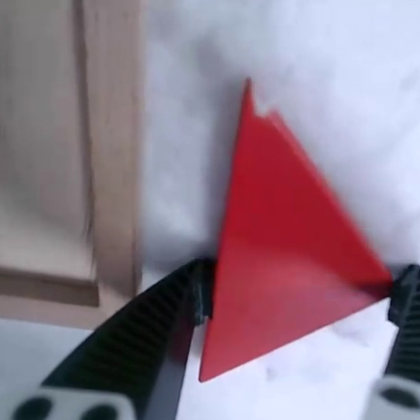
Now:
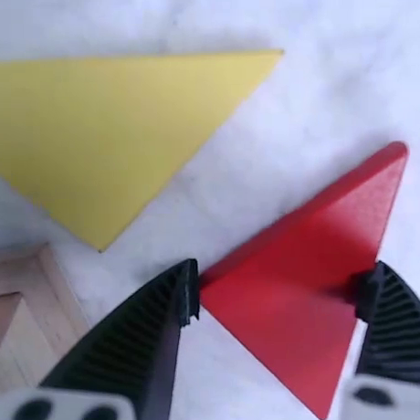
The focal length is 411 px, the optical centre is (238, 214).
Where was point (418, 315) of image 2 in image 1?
on the gripper
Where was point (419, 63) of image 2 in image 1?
out of view
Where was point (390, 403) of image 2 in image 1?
on the gripper
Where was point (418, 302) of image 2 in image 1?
on the gripper
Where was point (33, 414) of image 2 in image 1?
on the gripper
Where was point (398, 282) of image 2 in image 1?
on the gripper
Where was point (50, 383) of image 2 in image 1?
on the gripper
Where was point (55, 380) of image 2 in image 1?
on the gripper
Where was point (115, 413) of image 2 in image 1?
on the gripper
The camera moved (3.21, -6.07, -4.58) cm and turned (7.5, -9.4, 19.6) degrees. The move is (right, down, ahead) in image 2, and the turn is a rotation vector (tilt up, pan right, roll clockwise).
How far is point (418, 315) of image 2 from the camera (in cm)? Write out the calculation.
Same point in image 1: it moves with the camera, so can't triangulate
Depth by eye ≈ 9.8 cm
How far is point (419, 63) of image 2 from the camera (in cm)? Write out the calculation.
Same point in image 1: out of view, so can't triangulate
Depth by eye ≈ 9.7 cm
